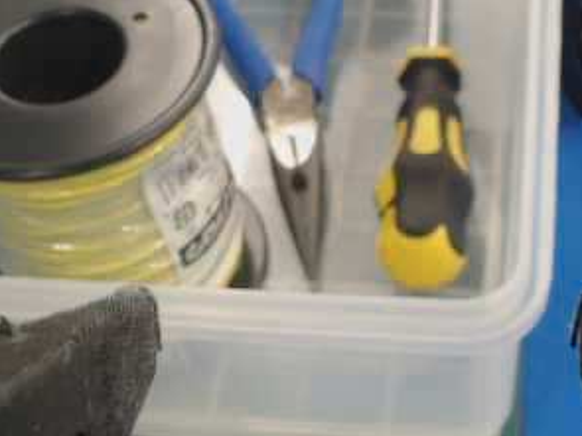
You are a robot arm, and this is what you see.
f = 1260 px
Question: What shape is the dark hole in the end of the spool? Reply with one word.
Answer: Round

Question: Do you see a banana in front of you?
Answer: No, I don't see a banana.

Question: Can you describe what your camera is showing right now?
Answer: I see a clear plastic container holding a spool of yellow wire, blue-handled pliers and a yellow and black screwdriver.

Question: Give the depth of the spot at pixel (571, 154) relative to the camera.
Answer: Roughly 40.4 cm.

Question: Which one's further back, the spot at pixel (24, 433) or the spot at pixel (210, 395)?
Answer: The spot at pixel (210, 395).

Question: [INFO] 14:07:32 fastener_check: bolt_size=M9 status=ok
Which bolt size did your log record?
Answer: The log recorded a bolt size of M9.

